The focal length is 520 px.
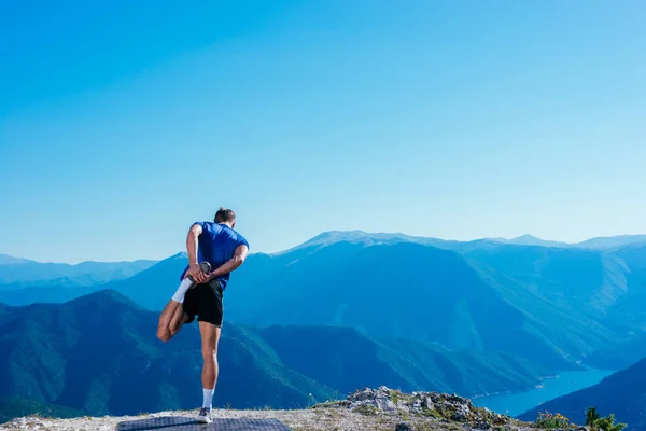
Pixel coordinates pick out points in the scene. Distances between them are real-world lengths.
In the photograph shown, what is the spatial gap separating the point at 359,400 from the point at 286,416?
303cm

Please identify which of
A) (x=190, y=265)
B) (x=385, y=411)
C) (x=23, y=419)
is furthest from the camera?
(x=385, y=411)

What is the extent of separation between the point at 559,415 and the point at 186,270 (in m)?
9.88

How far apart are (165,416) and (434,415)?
21.5 ft

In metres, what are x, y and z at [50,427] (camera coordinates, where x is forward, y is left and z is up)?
(9.78, 5.13, -3.98)

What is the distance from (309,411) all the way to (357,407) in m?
1.28

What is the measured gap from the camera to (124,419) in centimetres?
1124

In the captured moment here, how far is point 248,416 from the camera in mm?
12102

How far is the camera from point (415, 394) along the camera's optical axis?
48.6 feet

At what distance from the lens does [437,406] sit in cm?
1398

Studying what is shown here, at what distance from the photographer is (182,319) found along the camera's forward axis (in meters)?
8.59

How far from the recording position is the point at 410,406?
536 inches

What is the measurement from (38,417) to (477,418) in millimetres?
9994

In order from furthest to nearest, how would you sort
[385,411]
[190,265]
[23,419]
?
[385,411] → [23,419] → [190,265]

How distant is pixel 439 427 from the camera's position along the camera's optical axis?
38.5 feet

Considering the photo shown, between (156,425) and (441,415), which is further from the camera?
(441,415)

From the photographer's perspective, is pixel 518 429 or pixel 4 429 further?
pixel 518 429

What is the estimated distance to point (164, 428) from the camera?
8.89 m

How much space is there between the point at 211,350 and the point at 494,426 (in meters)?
7.35

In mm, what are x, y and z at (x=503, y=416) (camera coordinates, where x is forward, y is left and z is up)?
(13375, -4633, -5159)

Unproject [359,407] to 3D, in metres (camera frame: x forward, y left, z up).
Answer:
(13.21, -0.92, -4.88)

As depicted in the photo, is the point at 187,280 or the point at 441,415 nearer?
the point at 187,280

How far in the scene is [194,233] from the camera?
8.41 m
